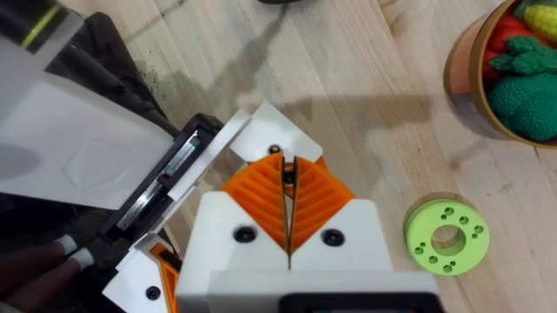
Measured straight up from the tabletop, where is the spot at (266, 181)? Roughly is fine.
26 cm
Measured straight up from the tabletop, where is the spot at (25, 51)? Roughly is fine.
27 cm
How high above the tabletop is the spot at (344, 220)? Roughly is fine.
28 cm
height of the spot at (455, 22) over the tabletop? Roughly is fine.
0 cm
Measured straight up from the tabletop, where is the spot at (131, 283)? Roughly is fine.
19 cm
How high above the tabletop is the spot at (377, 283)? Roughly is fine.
31 cm
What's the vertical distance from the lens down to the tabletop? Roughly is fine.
38 cm
